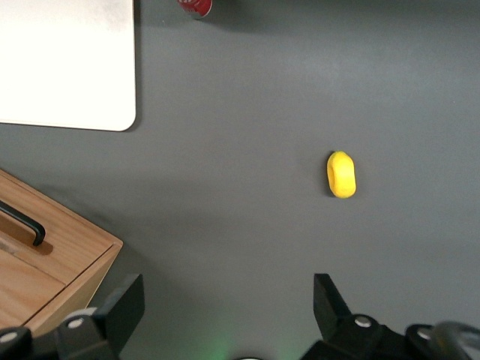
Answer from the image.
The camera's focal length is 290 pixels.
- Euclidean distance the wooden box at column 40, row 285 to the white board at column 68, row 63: 370 mm
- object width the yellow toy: 44 mm
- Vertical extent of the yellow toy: 52 mm
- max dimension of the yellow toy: 83 mm
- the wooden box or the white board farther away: the white board
